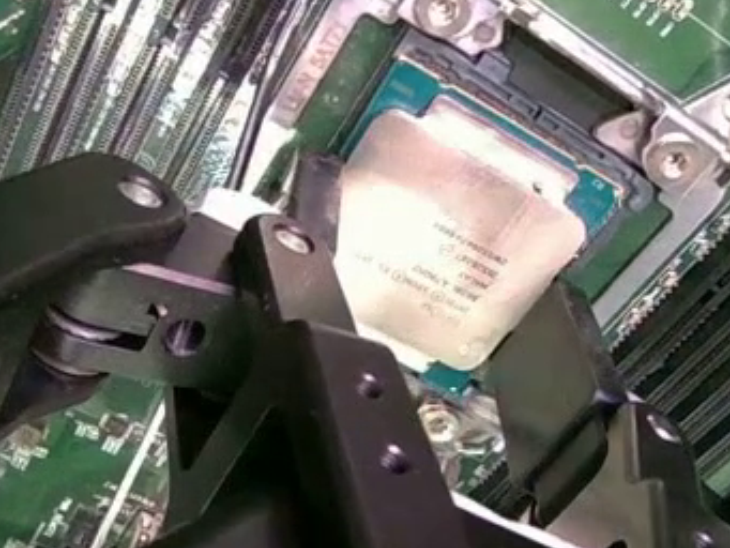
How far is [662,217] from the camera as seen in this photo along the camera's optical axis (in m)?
0.153

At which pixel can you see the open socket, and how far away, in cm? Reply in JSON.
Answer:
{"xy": [606, 210], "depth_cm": 15.0}

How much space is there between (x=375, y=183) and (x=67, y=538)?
0.129 m

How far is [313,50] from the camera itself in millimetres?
140

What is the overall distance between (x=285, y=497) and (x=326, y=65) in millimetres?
85

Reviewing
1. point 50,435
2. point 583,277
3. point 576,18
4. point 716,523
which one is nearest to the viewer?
point 716,523

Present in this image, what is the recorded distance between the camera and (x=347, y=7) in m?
0.137

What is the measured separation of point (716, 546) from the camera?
92 millimetres

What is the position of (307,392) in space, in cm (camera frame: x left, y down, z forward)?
(0.6, 1.1, 8.2)

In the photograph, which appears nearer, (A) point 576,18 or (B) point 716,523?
(B) point 716,523

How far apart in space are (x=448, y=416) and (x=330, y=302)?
0.079m

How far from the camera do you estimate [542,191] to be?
0.472 ft

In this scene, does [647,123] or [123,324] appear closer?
[123,324]

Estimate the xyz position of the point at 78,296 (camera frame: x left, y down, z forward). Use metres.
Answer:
(0.033, 0.003, 0.097)

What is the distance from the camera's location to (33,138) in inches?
5.83

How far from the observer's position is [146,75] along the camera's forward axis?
0.143 m

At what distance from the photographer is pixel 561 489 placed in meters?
0.122

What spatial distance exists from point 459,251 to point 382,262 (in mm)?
13
